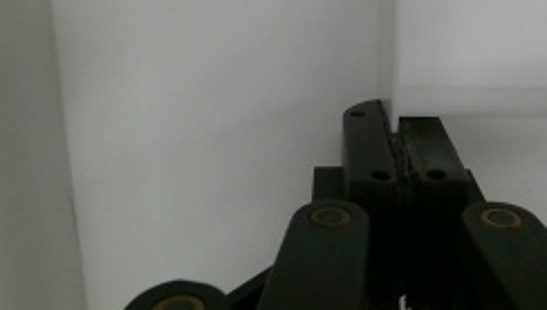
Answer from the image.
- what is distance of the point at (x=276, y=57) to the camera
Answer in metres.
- 0.140 m.
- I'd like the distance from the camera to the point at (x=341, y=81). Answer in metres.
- 0.139 m.
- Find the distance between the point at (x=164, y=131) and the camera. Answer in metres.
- 0.153 m.
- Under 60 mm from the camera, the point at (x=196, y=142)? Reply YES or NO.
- NO.
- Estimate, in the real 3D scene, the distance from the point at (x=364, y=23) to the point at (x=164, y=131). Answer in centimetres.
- 6.8 cm.
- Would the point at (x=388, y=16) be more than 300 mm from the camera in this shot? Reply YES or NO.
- NO.
